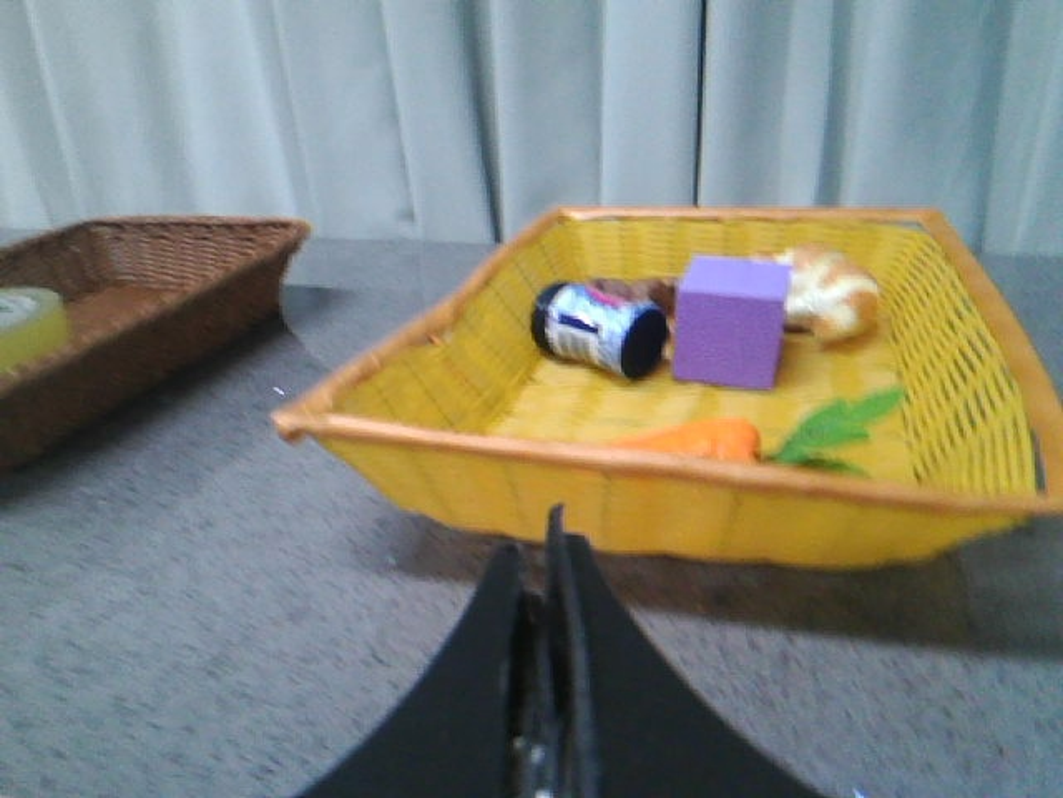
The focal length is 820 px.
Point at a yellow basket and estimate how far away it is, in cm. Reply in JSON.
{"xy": [455, 383], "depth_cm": 44.8}
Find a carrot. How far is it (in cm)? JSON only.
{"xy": [721, 439], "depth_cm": 34.6}
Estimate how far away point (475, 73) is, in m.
0.757
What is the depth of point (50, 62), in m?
0.871
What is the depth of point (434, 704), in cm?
7.5
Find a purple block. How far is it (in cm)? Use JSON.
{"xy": [728, 298], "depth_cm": 45.9}
